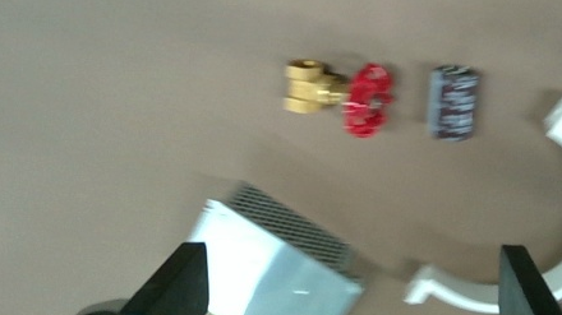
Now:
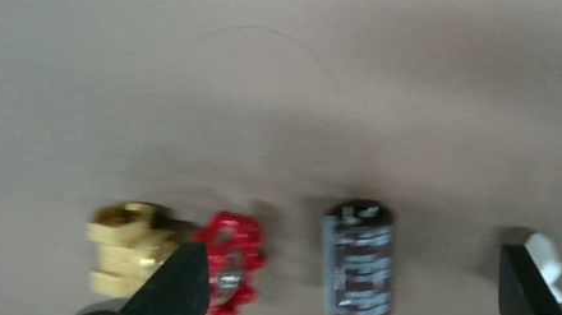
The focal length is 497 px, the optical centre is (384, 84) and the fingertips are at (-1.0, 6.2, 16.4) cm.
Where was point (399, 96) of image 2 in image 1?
out of view
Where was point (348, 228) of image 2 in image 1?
[447, 76]
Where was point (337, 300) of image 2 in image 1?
[437, 121]
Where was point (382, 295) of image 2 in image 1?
[468, 119]
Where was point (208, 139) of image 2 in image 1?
[360, 21]
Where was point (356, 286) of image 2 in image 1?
[451, 112]
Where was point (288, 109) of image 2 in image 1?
[413, 3]
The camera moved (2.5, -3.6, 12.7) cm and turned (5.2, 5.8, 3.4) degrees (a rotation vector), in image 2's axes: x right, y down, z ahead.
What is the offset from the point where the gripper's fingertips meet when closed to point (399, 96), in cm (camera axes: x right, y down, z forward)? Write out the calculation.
Same point in image 1: out of view, so can't triangulate
Estimated depth ≈ 21.3 cm
Right of the camera = (x − centre x) × depth ÷ focal length = (399 − 384) × 21.3 ÷ 497 = 0.6 cm
Down from the camera = (y − centre y) × depth ÷ focal length = (96 − 84) × 21.3 ÷ 497 = 0.5 cm
From the fingertips = (right, down, depth) − fingertips = (0.6, 0.5, 21.3) − (-1.0, 6.2, 16.4) = (1.6, -5.7, 4.9) cm
Between the fingers? no
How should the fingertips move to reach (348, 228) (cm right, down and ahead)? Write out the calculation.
Same point in image 1: (447, 76)
Lens distortion: small
Without the rotation = (447, 76) rotated by (-5.2, -5.8, -3.4) degrees = (397, 119)
Parallax in y = 119 − 228 = -109 px
Pixels from centre = 119 − 84 = 35 px
Depth = (focal length × move down − pixels from centre × move ahead) ÷ parallax = (497 × (-3.6) − 35 × 12.7) ÷ (-109) = (-1789.2 − 444.5) ÷ (-109) = -2233.7 ÷ (-109) = 20.5 cm
Right of the camera = (x − centre x) × depth ÷ focal length = (348 − 384) × 20.5 ÷ 497 = -1.5 cm
Down from the camera = (y − centre y) × depth ÷ focal length = (228 − 84) × 20.5 ÷ 497 = 5.9 cm
From the fingertips = (right, down, depth) − fingertips = (-1.5, 5.9, 20.5) − (-1.0, 6.2, 16.4) = (-0.5, -0.3, 4.1) cm
Between the fingers? no
